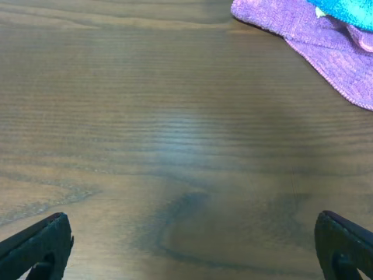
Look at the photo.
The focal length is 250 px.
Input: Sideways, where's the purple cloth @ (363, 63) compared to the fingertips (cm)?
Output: Right 17.6 cm
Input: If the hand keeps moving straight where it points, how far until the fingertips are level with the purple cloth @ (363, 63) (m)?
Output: Around 0.192 m
